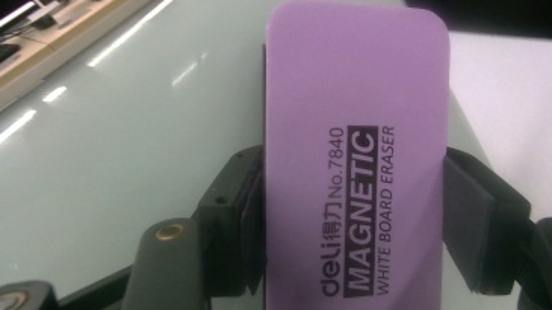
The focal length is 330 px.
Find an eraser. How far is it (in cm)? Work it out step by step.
Position in the image: (359, 55)
Edge pixels: (265, 165), (442, 168)
Apparent size = √((442 - 265)² + (168 - 165)²) = 177 px
Real size ≈ 4.4 cm
Depth = focal length · real size / apparent size = 330 · 4.4 / 177 = 8.2 cm
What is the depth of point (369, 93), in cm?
7.9
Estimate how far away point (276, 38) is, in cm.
7.8
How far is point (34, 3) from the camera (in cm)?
130.9
